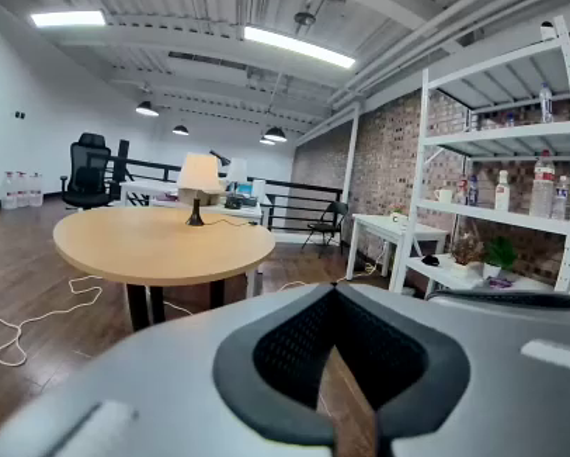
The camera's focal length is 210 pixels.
Operator: Quick check: how far is pixel (252, 135) from the lamp near (200, 182) in cm?
Robot: about 502 cm
Operator: closer one? the lamp near (200, 182) / pixel (252, 135)
Robot: the lamp near (200, 182)
Operator: For this image, determine the depth of pixel (233, 187). (Unit: cm)
Robot: about 228 cm
